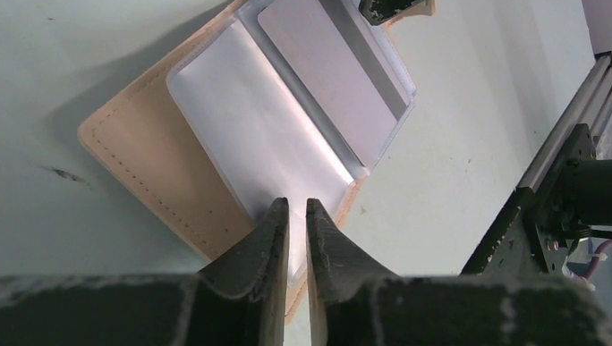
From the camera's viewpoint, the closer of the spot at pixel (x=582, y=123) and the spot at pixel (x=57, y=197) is the spot at pixel (x=57, y=197).
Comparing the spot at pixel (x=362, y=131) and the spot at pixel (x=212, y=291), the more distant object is the spot at pixel (x=362, y=131).
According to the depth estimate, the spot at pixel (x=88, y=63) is 4.7 in from the camera.
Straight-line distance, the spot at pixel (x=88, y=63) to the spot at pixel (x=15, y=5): 0.9 in.
